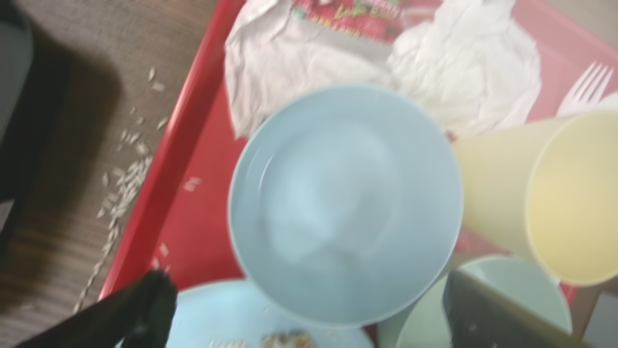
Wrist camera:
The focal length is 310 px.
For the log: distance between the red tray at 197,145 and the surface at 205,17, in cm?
7.2 cm
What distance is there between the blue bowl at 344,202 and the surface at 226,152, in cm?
7.8 cm
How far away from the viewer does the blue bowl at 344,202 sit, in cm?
19.7 cm
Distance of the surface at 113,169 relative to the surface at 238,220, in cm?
8.3 cm
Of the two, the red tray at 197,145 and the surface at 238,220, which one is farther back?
the red tray at 197,145
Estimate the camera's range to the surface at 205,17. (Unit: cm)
17.7 cm
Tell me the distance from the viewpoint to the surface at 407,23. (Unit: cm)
18.3 cm
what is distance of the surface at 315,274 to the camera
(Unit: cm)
18.9 cm
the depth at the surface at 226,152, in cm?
18.3 cm
